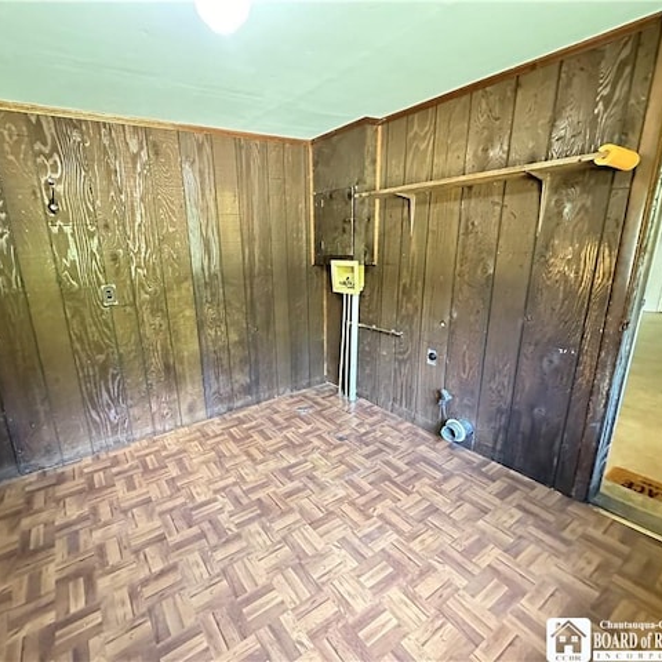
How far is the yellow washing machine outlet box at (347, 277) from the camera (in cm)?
275.2
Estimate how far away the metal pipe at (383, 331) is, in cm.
272.5
